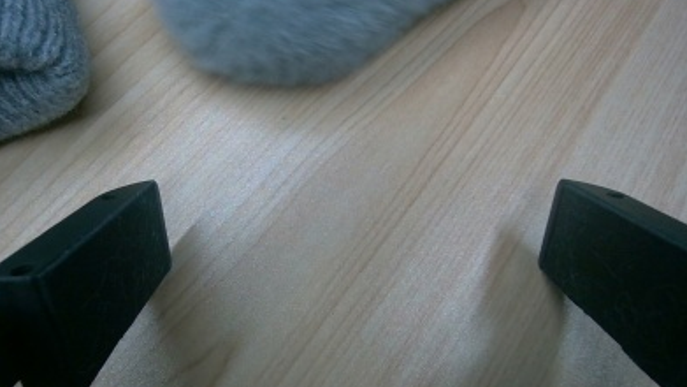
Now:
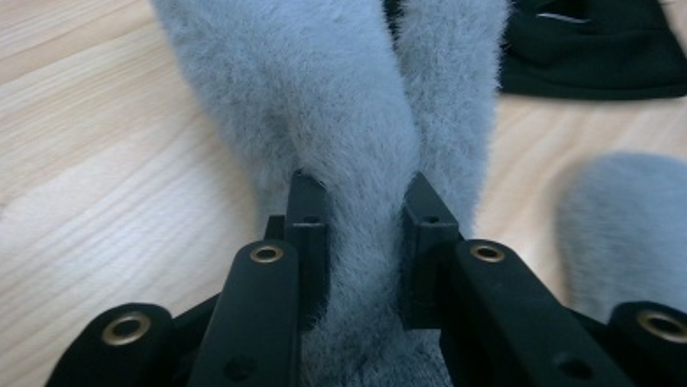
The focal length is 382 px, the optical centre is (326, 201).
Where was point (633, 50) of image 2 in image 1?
out of view
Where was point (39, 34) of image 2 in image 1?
out of view
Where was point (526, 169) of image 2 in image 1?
out of view
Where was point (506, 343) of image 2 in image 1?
on the gripper
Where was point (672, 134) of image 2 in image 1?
out of view
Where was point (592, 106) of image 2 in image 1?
out of view
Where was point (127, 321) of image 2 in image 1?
on the gripper
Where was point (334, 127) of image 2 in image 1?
out of view
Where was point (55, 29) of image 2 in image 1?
out of view
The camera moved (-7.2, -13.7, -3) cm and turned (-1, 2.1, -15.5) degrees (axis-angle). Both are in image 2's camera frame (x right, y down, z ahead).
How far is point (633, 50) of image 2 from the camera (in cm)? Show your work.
Match in image 1: out of view, so can't triangulate
Depth ~ 22.0 cm
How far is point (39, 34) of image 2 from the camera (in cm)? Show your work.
Match in image 1: out of view, so can't triangulate
Depth ~ 18.3 cm
